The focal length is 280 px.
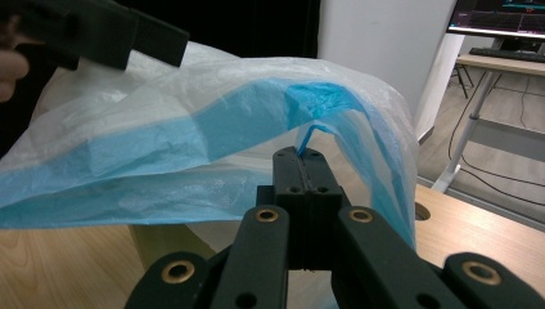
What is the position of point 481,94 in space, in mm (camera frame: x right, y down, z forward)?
(1132, -321, 1498)

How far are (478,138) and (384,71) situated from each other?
0.644m

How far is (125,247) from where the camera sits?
13.08 inches

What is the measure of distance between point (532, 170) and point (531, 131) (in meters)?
0.662

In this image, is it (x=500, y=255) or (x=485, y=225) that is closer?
(x=500, y=255)

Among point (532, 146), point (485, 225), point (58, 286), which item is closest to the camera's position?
point (58, 286)

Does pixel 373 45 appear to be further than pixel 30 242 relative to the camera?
Yes

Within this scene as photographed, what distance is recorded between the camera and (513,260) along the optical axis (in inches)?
13.88

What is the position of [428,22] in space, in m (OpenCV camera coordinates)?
(0.824, -0.691, 1.458)

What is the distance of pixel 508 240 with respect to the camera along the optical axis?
38.5cm

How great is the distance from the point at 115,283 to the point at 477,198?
5.888 feet

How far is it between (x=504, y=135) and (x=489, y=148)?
753 mm

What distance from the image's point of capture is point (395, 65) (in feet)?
5.334

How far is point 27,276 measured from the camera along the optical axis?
29.3 centimetres

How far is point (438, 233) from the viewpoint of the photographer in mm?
388

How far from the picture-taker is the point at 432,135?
2.238m

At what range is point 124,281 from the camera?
29.4 cm

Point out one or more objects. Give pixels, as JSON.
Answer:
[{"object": "bag", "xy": [193, 140]}]
